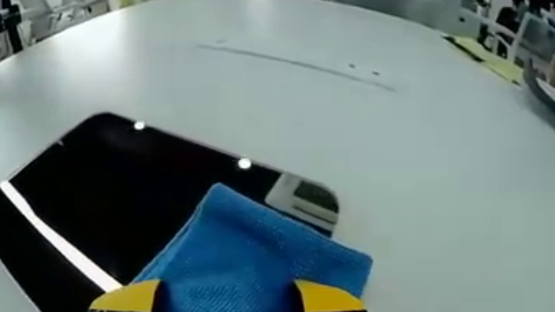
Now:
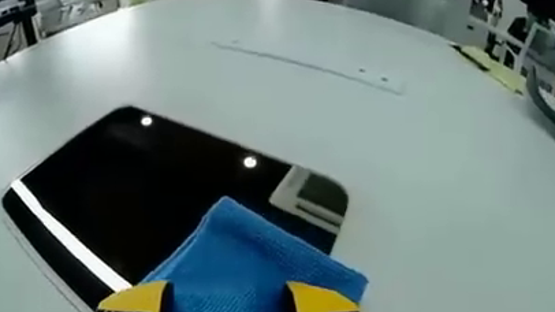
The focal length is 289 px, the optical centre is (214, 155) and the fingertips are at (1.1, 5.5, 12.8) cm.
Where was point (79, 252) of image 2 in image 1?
[71, 254]
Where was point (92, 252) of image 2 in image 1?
[83, 254]
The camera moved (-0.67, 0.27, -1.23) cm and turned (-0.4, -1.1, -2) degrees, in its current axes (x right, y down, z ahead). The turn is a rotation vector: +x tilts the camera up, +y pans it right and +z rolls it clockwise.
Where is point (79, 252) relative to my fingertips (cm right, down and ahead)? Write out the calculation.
Match in image 1: (71, 254)
Lens distortion: too large to triangulate
Depth by eye: about 15.6 cm
Right of the camera: about -8.2 cm
Down from the camera: about 5.9 cm
From the fingertips = (right, down, depth) - fingertips = (-8.2, 5.9, 15.6) - (1.1, 5.5, 12.8) = (-9.3, 0.4, 2.8) cm
Between the fingers? no
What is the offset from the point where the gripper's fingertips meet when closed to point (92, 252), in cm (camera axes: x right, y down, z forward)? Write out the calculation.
Match in image 1: (83, 254)
Lens distortion: too large to triangulate
Depth by eye: about 15.7 cm
Right of the camera: about -7.4 cm
Down from the camera: about 5.9 cm
From the fingertips = (right, down, depth) - fingertips = (-7.4, 5.9, 15.7) - (1.1, 5.5, 12.8) = (-8.5, 0.4, 2.9) cm
Between the fingers? no
